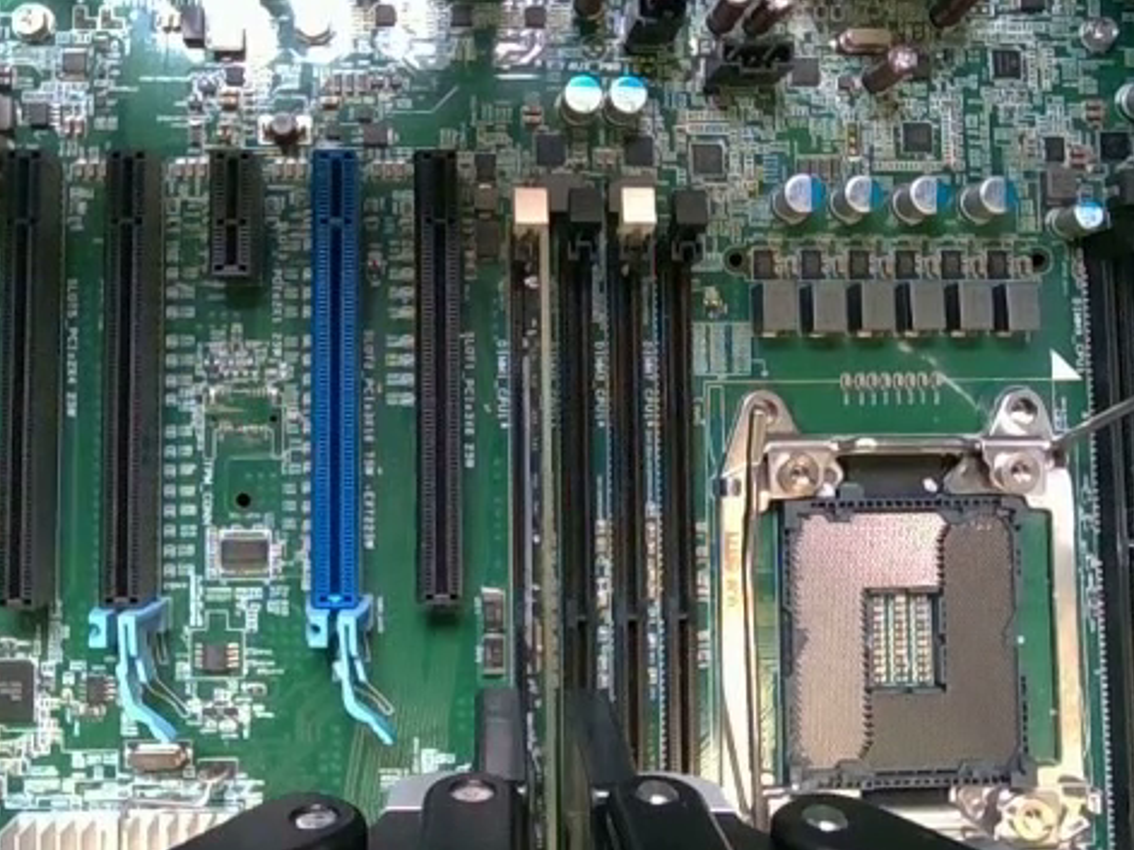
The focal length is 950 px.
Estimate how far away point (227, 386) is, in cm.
19.5
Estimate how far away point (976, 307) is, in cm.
19.6
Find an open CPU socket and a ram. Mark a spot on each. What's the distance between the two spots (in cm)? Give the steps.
Open CPU socket: pixel (908, 622), depth ≈ 19.6 cm
Ram: pixel (547, 504), depth ≈ 19.2 cm
Offset in the image plane ≈ 8.0 cm
Depth offset = 19.6 - 19.2 = 0.4 cm
Straight-line distance = sqrt(offset in the image plane^2 + depth offset^2) = sqrt(8.0^2 + 0.4^2) = 8.0 cm
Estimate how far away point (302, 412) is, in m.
0.20
